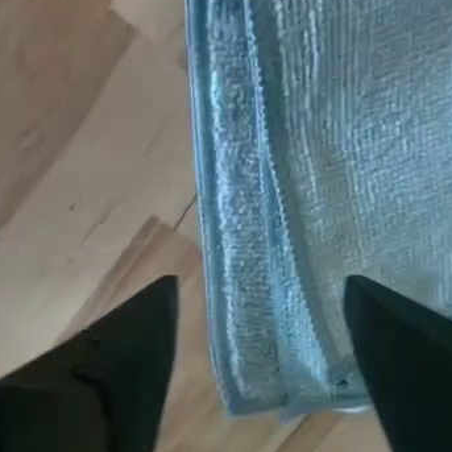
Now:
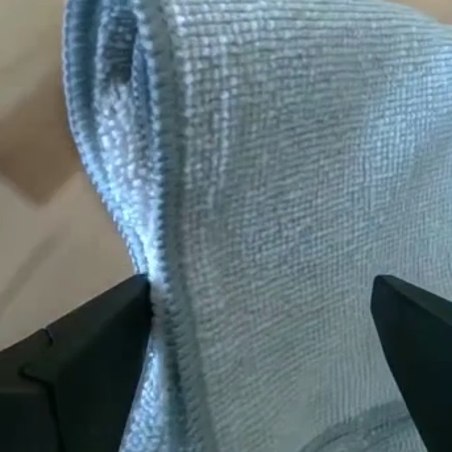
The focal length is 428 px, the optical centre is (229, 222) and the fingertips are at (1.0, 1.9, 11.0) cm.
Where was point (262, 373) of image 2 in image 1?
[366, 249]
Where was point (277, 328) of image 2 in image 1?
[382, 213]
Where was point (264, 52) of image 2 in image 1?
out of view
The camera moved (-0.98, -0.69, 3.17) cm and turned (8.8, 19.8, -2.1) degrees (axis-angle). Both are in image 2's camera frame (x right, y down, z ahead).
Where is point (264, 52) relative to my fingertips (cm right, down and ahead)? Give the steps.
Match in image 1: out of view, so can't triangulate
Depth ≈ 9.8 cm
Right of the camera = (x - centre x) * depth / focal length = (264 - 229) * 9.8 / 428 = 0.8 cm
Down from the camera = (y - centre y) * depth / focal length = (52 - 222) * 9.8 / 428 = -3.9 cm
From the fingertips = (right, down, depth) - fingertips = (0.8, -3.9, 9.8) - (1.0, 1.9, 11.0) = (-0.2, -5.8, -1.2) cm
Would closing now pinch that exact spot? no
